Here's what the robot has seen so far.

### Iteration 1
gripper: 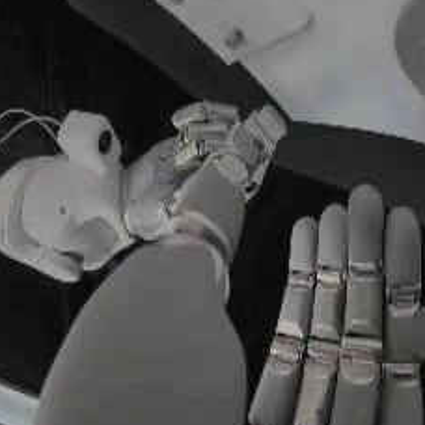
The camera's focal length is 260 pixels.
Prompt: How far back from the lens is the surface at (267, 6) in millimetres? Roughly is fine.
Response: 181 mm.

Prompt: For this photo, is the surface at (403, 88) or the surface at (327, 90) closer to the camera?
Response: The surface at (403, 88).

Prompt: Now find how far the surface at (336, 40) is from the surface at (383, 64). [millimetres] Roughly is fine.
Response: 38 mm.

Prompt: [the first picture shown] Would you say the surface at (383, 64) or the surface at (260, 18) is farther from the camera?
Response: The surface at (260, 18).


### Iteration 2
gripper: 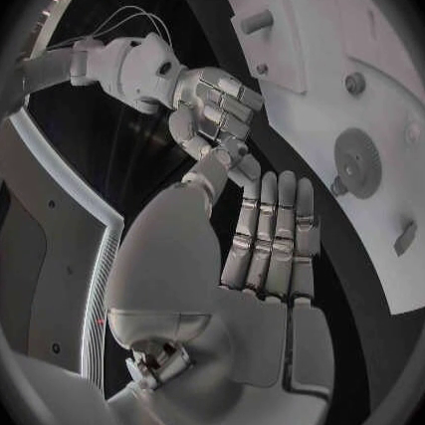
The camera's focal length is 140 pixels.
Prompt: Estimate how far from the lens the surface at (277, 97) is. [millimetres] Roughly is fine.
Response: 213 mm.

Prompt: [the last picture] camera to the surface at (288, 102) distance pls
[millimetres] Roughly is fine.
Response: 187 mm.

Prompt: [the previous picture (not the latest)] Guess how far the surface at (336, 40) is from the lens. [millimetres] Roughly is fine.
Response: 174 mm.

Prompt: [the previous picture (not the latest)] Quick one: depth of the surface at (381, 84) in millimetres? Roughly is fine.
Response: 176 mm.

